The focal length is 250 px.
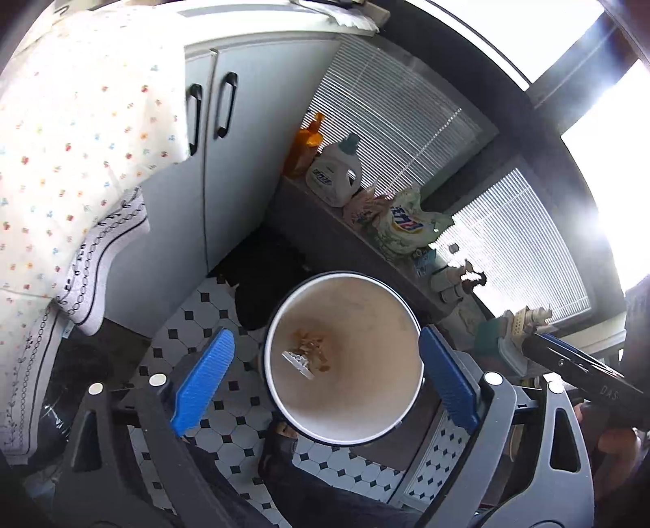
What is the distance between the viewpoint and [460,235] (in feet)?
2.441

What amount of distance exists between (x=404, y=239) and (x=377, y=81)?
474 mm

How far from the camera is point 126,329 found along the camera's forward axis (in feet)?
1.537

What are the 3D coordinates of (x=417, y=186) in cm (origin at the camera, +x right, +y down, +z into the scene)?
(26.6, -21.0, 65.9)

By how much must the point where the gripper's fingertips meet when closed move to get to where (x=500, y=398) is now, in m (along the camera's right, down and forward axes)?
(0.056, 0.009, -0.075)

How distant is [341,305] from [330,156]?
0.465m

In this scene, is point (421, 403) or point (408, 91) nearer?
point (408, 91)

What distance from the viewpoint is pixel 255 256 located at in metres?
1.042

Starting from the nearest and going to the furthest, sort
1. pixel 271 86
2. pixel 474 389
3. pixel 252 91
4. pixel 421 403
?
pixel 474 389 < pixel 252 91 < pixel 271 86 < pixel 421 403

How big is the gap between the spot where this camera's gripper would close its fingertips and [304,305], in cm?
27.2

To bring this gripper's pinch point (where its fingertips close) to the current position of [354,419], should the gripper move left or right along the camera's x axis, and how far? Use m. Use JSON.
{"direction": "right", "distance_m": 0.049}

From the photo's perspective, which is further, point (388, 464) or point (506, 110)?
point (388, 464)

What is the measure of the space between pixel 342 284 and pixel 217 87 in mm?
341

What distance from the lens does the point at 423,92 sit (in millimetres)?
507

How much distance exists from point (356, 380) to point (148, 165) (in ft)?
1.648

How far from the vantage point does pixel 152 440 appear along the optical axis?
40 millimetres

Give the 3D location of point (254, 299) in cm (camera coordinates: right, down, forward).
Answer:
(-27.9, 16.0, 97.1)

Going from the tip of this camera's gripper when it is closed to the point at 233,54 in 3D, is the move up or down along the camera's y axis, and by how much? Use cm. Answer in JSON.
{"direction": "up", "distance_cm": 30.4}

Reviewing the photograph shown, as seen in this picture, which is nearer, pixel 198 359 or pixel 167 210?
pixel 198 359

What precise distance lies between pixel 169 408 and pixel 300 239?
94.8 centimetres

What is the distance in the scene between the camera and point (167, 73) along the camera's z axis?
150 mm

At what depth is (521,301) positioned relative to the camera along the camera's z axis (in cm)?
74.9

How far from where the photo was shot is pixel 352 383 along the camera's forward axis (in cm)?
46.8

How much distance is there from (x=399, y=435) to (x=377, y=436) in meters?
0.951

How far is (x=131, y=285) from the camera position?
398 millimetres

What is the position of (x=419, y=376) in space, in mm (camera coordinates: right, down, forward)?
(143, 176, 330)

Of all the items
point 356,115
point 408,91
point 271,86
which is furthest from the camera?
point 356,115
